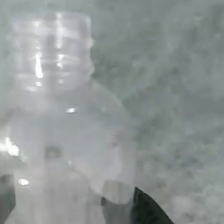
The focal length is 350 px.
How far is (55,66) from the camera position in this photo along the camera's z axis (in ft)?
0.371

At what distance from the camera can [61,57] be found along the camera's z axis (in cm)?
11.2

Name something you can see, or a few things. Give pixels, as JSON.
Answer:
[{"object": "clear uncapped bottle", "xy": [53, 139]}]

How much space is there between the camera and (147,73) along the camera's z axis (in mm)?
129

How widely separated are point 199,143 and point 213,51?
1.39 inches

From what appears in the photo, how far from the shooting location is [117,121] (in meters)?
0.126

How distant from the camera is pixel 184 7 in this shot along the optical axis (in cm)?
12.1

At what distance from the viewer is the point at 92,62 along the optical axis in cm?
12.0

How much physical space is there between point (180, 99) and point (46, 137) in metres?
0.050

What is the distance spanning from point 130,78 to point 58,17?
3.3cm

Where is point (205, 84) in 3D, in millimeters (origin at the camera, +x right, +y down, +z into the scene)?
(33, -10, 131)

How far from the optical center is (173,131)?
0.137m

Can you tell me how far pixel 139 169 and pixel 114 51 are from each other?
4.8cm

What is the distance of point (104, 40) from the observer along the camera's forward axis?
0.124 metres

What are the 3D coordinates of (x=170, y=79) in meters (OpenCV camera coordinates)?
(0.020, -0.011, 0.130)
